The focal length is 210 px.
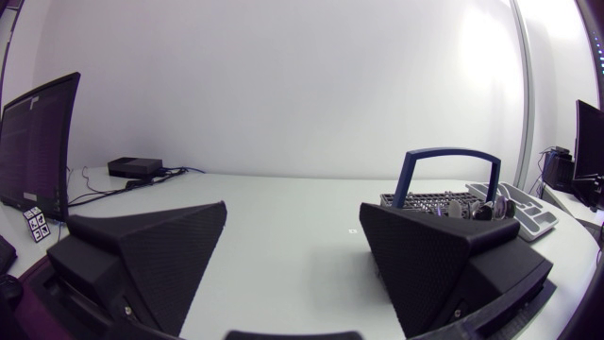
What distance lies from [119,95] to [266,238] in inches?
37.37

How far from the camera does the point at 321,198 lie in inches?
24.26

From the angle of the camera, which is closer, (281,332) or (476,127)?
(281,332)

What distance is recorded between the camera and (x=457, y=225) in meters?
0.050

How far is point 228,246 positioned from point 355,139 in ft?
1.960

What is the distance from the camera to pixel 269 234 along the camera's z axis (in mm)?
422

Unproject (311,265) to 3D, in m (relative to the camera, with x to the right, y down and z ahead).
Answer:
(0.032, 0.190, 0.327)

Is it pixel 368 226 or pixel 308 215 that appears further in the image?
pixel 308 215

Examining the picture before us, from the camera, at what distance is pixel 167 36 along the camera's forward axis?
68.8cm

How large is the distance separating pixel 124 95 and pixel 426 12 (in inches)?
56.12

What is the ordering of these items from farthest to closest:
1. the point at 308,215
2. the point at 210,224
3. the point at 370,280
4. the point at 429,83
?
the point at 429,83, the point at 308,215, the point at 370,280, the point at 210,224

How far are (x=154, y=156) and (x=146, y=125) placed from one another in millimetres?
142

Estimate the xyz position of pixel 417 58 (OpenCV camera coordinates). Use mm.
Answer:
(513, -396, 711)

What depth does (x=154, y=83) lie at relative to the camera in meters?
0.733

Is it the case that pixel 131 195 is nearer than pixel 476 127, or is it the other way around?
pixel 131 195

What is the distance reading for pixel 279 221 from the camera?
0.480 m

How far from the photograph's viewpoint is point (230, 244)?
37.7cm

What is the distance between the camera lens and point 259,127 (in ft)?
2.559

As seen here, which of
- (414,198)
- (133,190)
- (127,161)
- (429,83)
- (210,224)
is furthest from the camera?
(429,83)

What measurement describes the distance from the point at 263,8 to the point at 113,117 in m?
0.856

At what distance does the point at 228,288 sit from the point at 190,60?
790mm

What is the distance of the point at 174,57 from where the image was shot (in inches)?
28.00

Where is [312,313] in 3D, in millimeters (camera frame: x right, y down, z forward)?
(26, 211, 226)
